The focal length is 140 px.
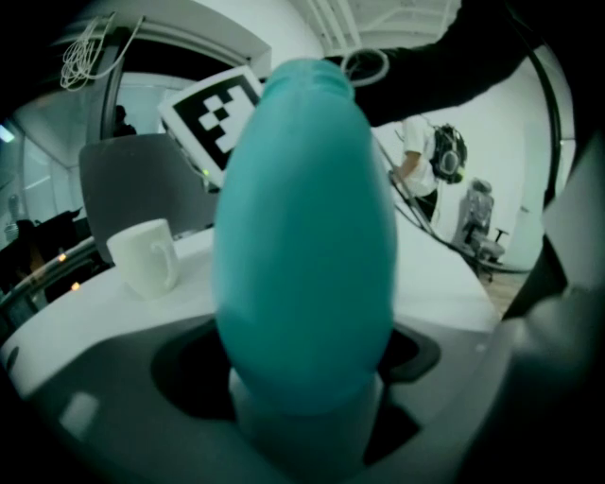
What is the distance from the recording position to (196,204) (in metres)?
0.292

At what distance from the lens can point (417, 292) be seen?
0.136 m

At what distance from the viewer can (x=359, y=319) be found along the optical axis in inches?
1.92

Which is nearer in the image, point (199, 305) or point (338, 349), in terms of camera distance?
point (338, 349)

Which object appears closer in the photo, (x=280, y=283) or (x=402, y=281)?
(x=280, y=283)

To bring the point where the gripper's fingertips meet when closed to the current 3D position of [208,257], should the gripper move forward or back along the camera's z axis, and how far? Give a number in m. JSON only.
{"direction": "forward", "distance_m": 0.098}

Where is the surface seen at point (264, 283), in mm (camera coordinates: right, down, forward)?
(-14, 14, 48)

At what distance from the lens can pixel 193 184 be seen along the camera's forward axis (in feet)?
0.895

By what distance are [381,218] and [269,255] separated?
0.042 metres

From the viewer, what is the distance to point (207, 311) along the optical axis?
11.4 centimetres

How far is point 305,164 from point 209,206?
1.237 feet

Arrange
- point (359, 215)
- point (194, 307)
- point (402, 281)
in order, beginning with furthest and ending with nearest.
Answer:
point (402, 281) → point (194, 307) → point (359, 215)

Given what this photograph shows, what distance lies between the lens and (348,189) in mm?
47

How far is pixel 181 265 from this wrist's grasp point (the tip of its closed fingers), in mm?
221

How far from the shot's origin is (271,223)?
0.156 ft

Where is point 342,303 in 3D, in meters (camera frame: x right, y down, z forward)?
(0.014, 0.022, 0.048)

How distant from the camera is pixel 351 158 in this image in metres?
0.047

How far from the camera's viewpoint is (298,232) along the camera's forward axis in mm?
47

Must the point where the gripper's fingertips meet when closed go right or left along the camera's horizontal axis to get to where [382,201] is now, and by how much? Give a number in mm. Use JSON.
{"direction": "right", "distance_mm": 21}

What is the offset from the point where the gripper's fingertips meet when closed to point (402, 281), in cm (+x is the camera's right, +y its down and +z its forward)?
(11.5, -0.5, 4.8)

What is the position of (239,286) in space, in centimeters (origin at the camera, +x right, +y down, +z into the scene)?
(-2.4, 1.6, 4.9)

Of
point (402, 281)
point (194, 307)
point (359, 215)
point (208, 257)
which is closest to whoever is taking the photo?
point (359, 215)

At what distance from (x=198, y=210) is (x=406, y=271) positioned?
443 millimetres

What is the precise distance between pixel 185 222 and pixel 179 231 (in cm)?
2.6

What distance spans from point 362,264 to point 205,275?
0.195 m

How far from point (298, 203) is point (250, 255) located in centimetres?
2.4

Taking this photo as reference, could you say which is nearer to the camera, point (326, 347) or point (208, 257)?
point (326, 347)
